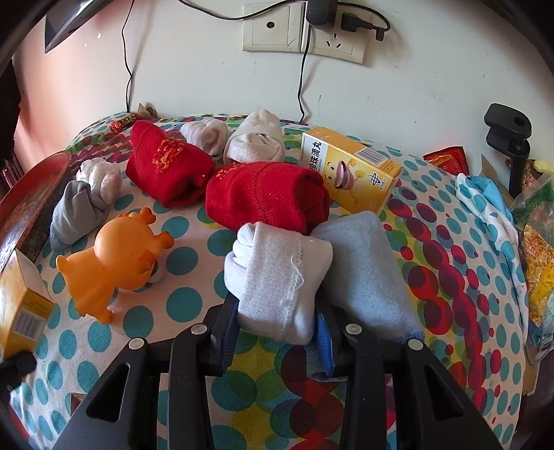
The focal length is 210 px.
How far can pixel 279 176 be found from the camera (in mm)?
107

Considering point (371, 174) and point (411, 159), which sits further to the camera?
point (411, 159)

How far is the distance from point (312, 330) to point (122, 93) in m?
0.54

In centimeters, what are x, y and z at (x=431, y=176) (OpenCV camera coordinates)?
(22.2, -8.5, 23.5)

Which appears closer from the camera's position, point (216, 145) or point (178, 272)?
point (178, 272)

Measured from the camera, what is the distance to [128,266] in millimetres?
98

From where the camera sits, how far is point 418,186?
214 millimetres

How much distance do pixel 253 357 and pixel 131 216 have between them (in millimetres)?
116

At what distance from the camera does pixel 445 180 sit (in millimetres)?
234

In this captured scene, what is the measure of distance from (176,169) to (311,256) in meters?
0.12

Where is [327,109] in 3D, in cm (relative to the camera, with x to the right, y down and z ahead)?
(7.5, -18.4, 26.6)

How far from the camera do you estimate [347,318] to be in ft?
0.28

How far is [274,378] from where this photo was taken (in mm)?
96

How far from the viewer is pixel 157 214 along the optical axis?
0.17 m

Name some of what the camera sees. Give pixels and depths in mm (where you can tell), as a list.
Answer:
- rolled white sock (277,276): 90 mm
- light blue sock (363,274): 99 mm
- clamp (509,138)
- red sock roll (266,195): 110 mm

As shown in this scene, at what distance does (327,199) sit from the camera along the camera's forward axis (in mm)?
133

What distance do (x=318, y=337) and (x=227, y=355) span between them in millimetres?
40

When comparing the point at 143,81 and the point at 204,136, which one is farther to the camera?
the point at 143,81
